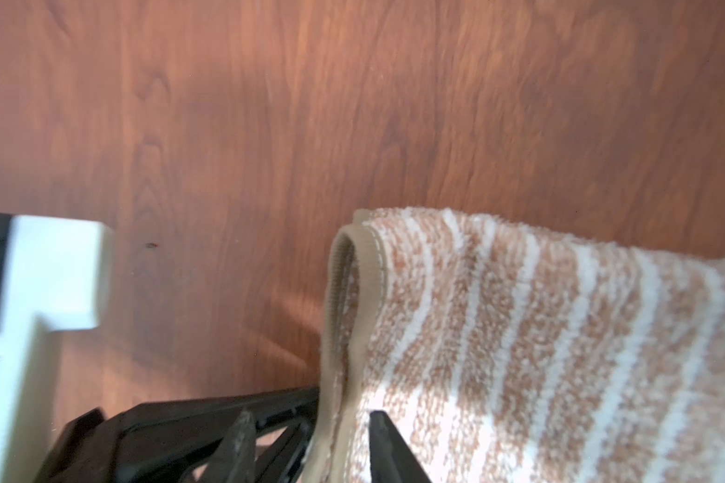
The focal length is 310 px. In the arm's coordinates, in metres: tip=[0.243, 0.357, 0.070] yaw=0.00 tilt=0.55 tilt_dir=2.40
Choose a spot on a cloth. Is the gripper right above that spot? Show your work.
Cloth: pixel (564, 366)
Where the gripper would land: (349, 393)
Gap right in the image ≈ 0.068 m
Gap up in the image ≈ 0.018 m
Image right, in the arm's axes = (cos(yaw), sin(yaw)) = (cos(0.00), sin(0.00)) = (1.000, 0.000)
Image up, in the arm's axes = (-sin(yaw), cos(yaw)) = (0.000, 1.000)
Move = gap right × image right + gap up × image up = 0.068 × (1.000, 0.000) + 0.018 × (0.000, 1.000) = (0.068, 0.018) m
New position = tip + move = (0.243, 0.357) + (0.068, 0.018) = (0.311, 0.375) m
Length of the move = √(0.068² + 0.018²) = 0.070 m
Lined up (within 0.02 m)? 0.070 ≥ 0.02, so no
